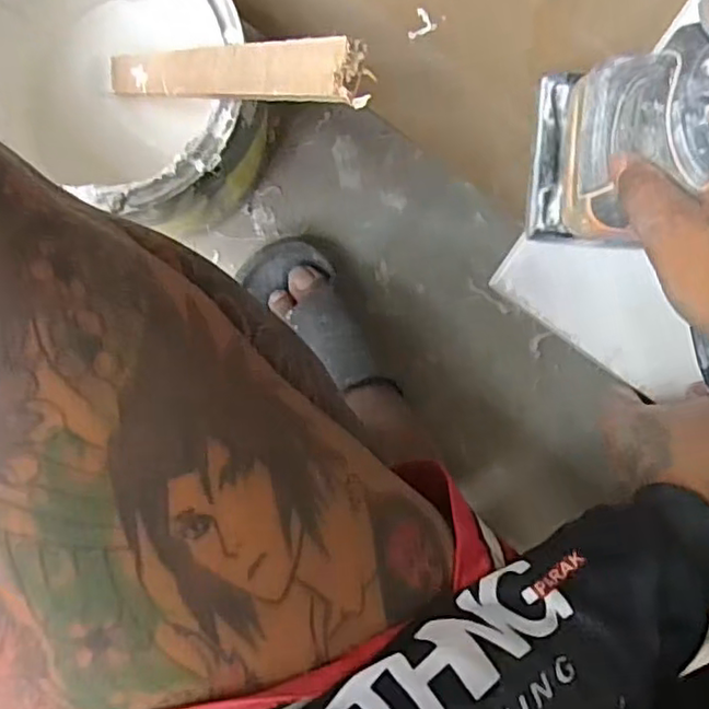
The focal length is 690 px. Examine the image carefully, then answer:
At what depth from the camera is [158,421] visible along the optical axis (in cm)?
21.7

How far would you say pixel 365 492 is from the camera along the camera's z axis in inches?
11.10

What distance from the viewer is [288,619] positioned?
245mm

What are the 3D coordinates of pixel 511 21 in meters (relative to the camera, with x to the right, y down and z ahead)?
(0.101, -0.214, 0.440)

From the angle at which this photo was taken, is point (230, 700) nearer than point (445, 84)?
Yes

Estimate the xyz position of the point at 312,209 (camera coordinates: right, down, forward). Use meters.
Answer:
(-0.035, -0.122, 0.582)

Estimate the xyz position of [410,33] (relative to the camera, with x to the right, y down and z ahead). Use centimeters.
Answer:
(3.6, -20.4, 43.6)

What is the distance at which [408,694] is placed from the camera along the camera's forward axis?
243 millimetres

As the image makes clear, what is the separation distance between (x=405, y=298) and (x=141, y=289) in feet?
1.280

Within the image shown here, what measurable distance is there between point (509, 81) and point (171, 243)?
27.4cm

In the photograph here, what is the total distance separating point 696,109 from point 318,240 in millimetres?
338

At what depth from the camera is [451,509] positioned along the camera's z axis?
337mm

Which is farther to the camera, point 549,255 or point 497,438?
point 497,438

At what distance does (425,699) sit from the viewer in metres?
0.242

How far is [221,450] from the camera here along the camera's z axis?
0.760 ft

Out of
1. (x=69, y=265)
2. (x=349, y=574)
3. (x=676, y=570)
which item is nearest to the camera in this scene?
(x=69, y=265)

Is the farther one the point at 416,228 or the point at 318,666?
the point at 416,228

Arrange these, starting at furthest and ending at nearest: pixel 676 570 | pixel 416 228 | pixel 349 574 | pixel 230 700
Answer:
pixel 416 228, pixel 676 570, pixel 349 574, pixel 230 700

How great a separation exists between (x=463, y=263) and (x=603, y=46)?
0.680ft

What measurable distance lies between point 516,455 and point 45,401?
1.576 feet

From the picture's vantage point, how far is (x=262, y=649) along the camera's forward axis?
0.784 ft

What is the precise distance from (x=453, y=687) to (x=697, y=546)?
15.0cm

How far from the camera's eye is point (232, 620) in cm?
23.2
